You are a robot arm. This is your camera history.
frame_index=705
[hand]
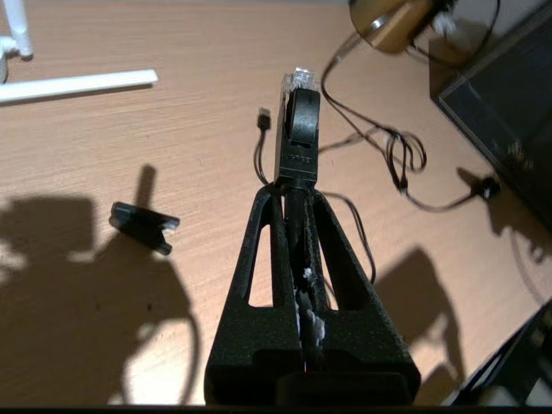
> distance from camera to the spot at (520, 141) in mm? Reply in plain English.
I'd say 594 mm.
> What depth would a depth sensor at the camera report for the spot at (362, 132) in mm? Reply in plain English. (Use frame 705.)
Close to 567 mm.
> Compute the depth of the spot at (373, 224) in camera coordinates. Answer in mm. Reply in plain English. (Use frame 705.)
Approximately 492 mm.
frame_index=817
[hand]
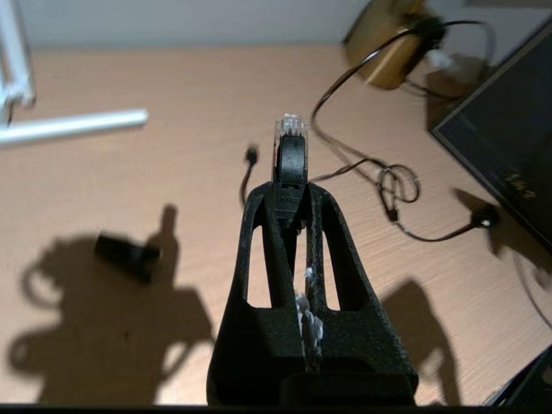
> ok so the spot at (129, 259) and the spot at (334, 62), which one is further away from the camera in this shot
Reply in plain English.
I'd go with the spot at (334, 62).
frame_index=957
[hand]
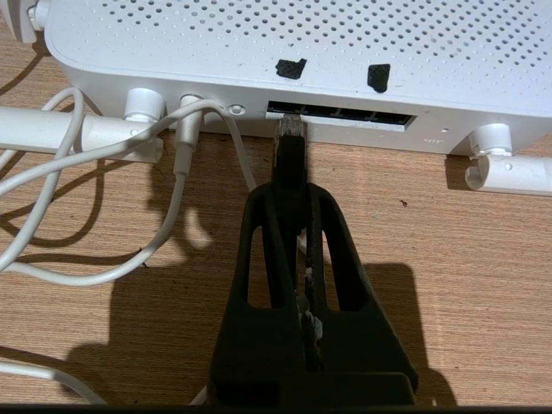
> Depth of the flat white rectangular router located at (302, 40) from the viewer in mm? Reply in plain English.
Roughly 131 mm from the viewpoint.
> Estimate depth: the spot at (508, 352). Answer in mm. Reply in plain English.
Roughly 142 mm.
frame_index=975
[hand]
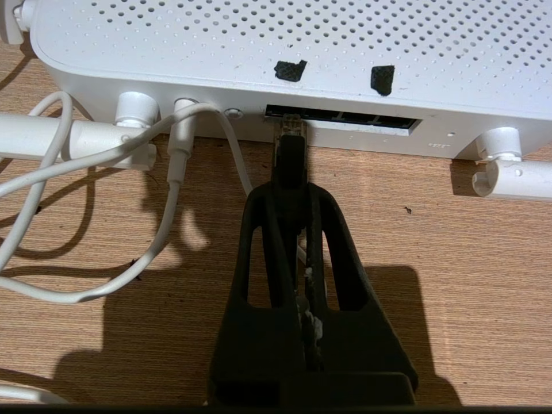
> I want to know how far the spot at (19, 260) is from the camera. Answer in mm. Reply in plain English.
I'd say 125 mm.
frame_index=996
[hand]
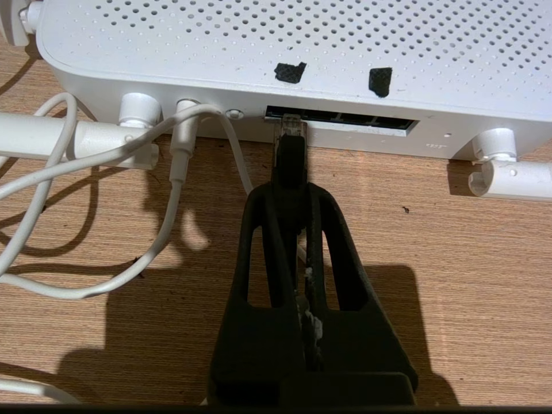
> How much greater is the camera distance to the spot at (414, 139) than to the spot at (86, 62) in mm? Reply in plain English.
29 mm.
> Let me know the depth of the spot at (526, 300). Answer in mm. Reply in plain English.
Somewhere near 147 mm.
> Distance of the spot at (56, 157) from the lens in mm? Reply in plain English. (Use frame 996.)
I'd say 109 mm.
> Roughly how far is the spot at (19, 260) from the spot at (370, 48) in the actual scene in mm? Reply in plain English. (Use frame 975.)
My estimate is 142 mm.
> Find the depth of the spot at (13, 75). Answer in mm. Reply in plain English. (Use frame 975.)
It's about 148 mm away.
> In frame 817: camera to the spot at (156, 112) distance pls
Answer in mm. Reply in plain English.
502 mm from the camera.
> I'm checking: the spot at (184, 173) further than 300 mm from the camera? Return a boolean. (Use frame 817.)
True
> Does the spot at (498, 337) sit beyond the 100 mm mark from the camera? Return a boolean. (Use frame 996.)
True
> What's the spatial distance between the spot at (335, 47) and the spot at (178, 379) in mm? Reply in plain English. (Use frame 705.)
535 mm
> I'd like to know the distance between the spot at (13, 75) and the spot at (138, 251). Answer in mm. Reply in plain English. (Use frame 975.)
Somewhere around 93 mm.
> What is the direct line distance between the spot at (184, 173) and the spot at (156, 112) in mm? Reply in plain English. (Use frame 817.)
I'd say 105 mm.
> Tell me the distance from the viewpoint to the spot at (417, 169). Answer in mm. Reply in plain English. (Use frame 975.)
It's roughly 158 mm from the lens.
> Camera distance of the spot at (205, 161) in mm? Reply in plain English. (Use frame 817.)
489 mm from the camera.
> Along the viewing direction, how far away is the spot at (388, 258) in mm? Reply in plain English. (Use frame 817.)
I'd say 517 mm.
